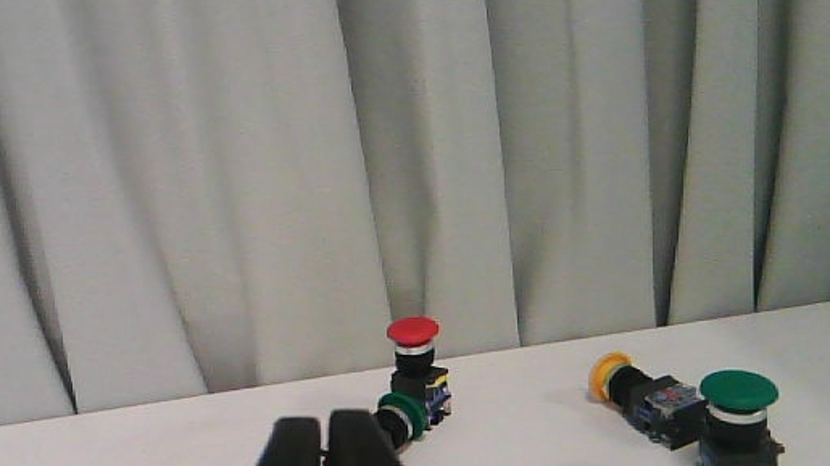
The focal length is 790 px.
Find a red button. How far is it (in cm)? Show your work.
Pixel: (413, 332)
Edge pixels: (387, 331), (437, 331)
Size in the image = 437 - 387 = 50 px
Real size ~ 3.6 cm
Depth = focal length * real size / size in the image = 790 * 3.6 / 50 = 56.9 cm
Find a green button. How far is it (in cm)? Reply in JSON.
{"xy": [735, 391], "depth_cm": 42.4}
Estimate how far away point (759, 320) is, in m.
0.660
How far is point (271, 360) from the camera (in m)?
0.678
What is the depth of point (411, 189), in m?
0.636
